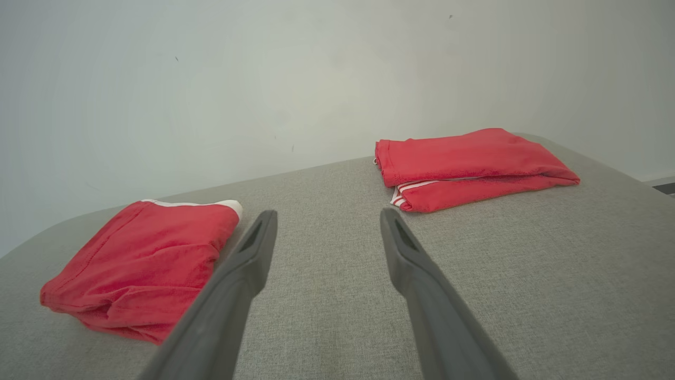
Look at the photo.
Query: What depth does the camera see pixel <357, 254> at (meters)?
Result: About 0.252 meters.
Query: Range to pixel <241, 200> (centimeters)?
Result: Around 40.1 centimeters.
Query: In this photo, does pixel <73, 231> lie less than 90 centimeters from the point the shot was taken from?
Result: yes
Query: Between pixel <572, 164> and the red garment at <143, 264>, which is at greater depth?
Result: Pixel <572, 164>, I'd say.
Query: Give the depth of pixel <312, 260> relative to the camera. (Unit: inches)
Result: I'd say 10.1 inches.
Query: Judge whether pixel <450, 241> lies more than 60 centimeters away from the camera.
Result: no
